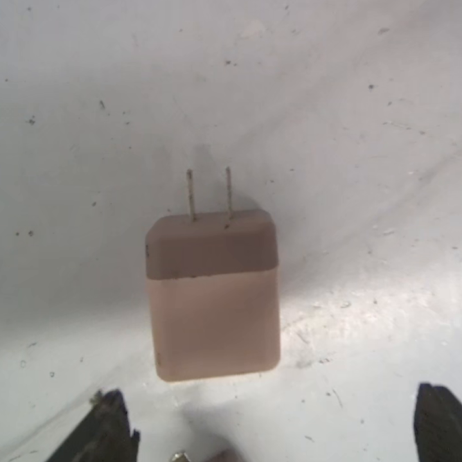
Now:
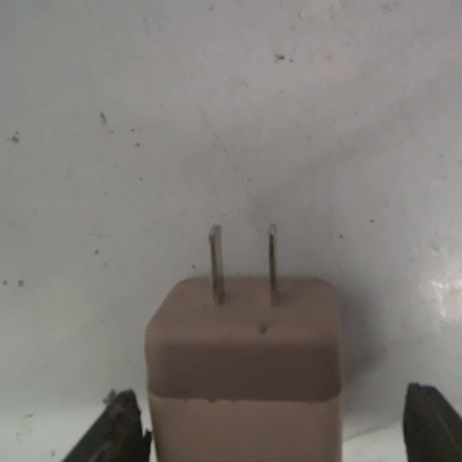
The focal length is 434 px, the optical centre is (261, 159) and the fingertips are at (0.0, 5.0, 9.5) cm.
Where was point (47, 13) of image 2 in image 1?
[61, 31]
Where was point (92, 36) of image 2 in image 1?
[95, 47]
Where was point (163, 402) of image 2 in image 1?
[160, 283]
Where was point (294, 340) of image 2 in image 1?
[248, 229]
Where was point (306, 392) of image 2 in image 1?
[256, 265]
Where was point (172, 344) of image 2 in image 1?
[166, 240]
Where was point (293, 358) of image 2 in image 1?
[249, 240]
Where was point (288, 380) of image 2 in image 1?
[242, 259]
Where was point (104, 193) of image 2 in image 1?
[101, 158]
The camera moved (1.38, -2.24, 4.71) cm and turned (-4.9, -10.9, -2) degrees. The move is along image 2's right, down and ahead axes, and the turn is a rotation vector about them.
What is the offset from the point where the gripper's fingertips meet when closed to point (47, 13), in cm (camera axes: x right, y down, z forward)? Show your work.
In image 1: (61, 31)
Lens distortion: small
Corrected for the turn = (61, 31) rotated by (4.9, 10.9, 2) degrees = (155, -6)
Parallax in x = 155 − 47 = 108 px
Pixels from centre = 155 − 261 = -106 px
Depth = (focal length × move right − pixels from centre × move ahead) ÷ parallax = (434 × 1.38 − (-106) × 4.71) ÷ 108 = (598.92 − (-499.26)) ÷ 108 = 1098.18 ÷ 108 = 10.2 cm
Right of the camera ≈ -5.1 cm
Down from the camera ≈ -3.2 cm
From the fingertips = (right, down, depth) − fingertips = (-5.1, -3.2, 10.2) − (0.0, 5.0, 9.5) = (-5.1, -8.2, 0.7) cm
If I closed now, would that point be between the fingertips? no
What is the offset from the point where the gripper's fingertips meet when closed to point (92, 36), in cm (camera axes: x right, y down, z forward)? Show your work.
In image 1: (95, 47)
Lens distortion: small
Corrected for the turn = (95, 47) rotated by (4.9, 10.9, 2) degrees = (186, 9)
Parallax in x = 186 − 92 = 94 px
Pixels from centre = 186 − 261 = -75 px
Depth = (focal length × move right − pixels from centre × move ahead) ÷ parallax = (434 × 1.38 − (-75) × 4.71) ÷ 94 = (598.92 − (-353.25)) ÷ 94 = 952.17 ÷ 94 = 10.1 cm
Right of the camera ≈ -4.0 cm
Down from the camera ≈ -2.7 cm
From the fingertips = (right, down, depth) − fingertips = (-4.0, -2.7, 10.1) − (0.0, 5.0, 9.5) = (-4.0, -7.7, 0.6) cm
If I closed now, would that point be between the fingertips? no
